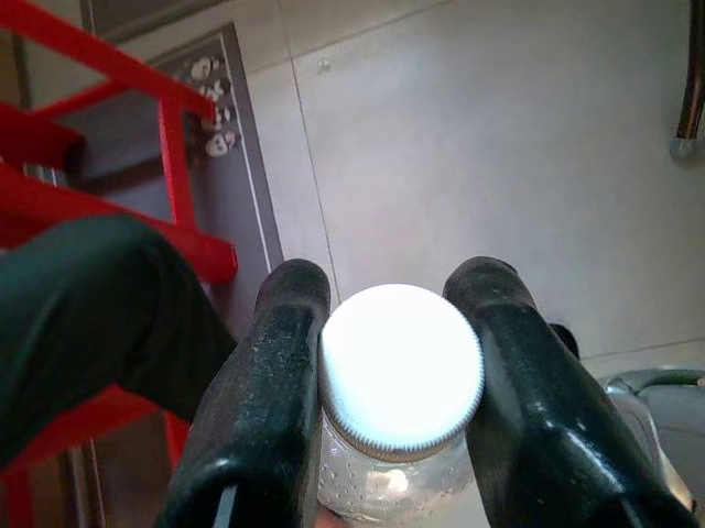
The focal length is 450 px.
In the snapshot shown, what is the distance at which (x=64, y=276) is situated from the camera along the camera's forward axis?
318 mm

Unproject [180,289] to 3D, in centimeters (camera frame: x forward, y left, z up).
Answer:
(40.5, 16.0, -2.8)

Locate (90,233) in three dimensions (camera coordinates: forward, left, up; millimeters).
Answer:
(345, 207, 20)

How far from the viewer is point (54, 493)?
83.4cm

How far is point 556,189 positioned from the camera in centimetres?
64.4

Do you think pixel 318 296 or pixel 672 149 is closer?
pixel 318 296

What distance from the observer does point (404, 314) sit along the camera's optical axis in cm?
7.6

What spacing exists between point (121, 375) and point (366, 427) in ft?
1.284

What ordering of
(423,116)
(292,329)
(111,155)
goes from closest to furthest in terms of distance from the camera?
1. (292,329)
2. (423,116)
3. (111,155)

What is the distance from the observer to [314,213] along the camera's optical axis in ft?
2.438

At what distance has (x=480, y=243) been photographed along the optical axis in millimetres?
663

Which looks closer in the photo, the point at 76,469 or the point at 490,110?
the point at 490,110

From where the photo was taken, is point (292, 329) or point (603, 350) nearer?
point (292, 329)

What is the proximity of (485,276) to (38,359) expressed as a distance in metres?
0.333

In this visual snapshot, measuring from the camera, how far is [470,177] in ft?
2.224

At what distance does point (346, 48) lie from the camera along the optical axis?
0.756m

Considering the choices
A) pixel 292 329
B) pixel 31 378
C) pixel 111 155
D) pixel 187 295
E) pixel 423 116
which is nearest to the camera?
pixel 292 329

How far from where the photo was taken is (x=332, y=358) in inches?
2.87

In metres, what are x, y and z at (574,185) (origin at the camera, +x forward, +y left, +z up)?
(0.638, -0.314, 0.106)

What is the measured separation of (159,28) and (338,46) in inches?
15.15

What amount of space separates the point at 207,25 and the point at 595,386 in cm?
96.2

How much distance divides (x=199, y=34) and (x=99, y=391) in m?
0.726

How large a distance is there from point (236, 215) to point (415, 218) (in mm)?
318
